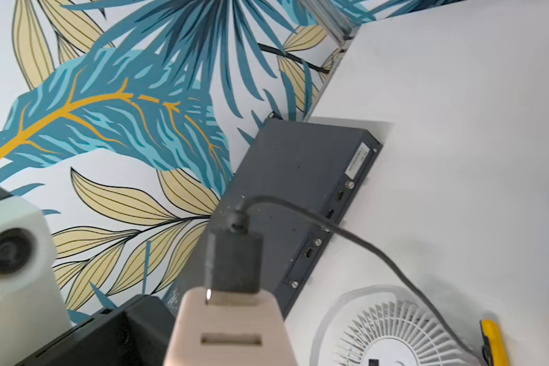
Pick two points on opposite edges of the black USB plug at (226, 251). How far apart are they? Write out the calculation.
Physical span ≈ 1.4 cm
Edge pixels: (206, 250), (262, 253)
Span in the image = √((262 - 206)² + (253 - 250)²) = 56 px
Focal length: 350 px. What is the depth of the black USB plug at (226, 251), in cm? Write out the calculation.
Depth = focal length × physical span / span in the image = 350 × 1.4 / 56 = 8.7 cm
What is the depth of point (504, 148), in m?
0.400
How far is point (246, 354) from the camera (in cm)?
6.7
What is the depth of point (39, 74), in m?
0.574
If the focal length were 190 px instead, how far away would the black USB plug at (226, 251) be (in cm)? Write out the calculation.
Depth = focal length × physical span / span in the image = 190 × 1.4 / 56 = 4.8 cm
